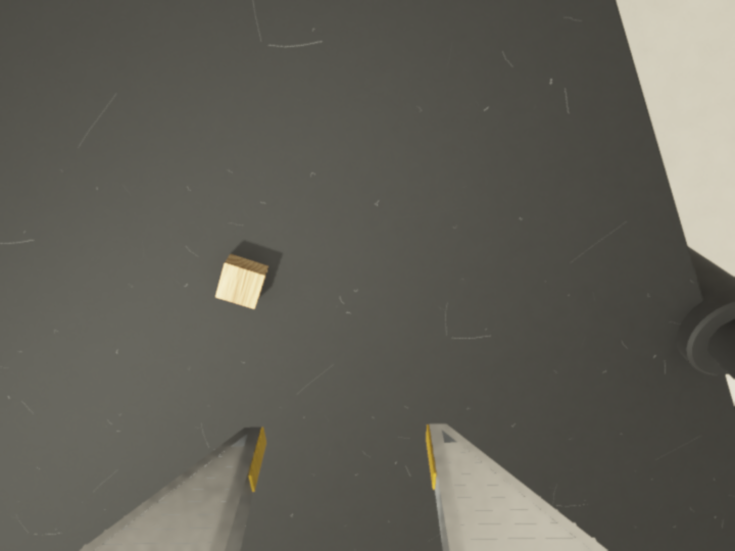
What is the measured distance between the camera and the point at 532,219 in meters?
0.399

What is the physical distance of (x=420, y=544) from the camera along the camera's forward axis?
61.6cm

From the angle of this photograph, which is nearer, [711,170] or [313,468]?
[313,468]

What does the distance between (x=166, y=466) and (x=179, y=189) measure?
34.7cm

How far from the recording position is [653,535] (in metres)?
0.610

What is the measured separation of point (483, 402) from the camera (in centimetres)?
49.8

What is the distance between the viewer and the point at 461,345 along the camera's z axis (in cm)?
46.1

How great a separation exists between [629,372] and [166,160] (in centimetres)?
49.1

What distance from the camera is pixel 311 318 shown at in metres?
0.445

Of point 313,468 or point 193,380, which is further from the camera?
point 313,468

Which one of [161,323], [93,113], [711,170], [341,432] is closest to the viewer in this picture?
[93,113]

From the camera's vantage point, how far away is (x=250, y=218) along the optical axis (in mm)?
396

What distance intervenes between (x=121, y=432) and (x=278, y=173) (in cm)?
35.6

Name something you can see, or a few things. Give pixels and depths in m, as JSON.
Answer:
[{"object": "block", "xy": [241, 281], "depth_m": 0.403}]

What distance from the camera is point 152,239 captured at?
15.93 inches

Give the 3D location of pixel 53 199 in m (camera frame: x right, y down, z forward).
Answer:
(-0.265, -0.064, 0.387)

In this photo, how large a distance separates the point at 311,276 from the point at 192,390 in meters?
0.192

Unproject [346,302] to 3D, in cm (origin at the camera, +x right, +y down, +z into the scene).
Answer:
(-2.0, 2.6, 43.7)
